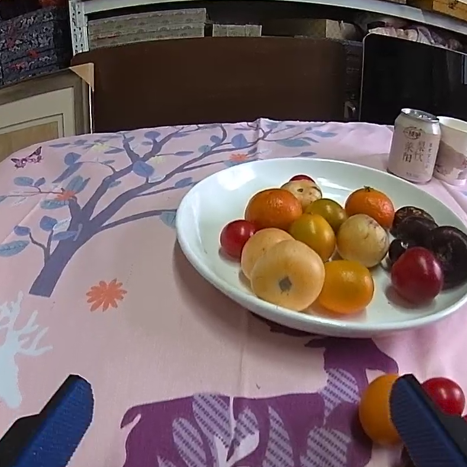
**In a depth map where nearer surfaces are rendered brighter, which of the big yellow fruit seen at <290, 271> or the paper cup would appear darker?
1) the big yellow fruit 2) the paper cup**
2

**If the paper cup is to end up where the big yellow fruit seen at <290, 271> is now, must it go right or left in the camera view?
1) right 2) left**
2

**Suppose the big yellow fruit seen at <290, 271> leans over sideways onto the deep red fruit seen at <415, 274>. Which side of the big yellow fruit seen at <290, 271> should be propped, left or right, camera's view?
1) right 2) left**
1

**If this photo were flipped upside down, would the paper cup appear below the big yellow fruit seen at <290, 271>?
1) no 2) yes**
2

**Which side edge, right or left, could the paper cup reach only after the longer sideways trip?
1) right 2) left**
2

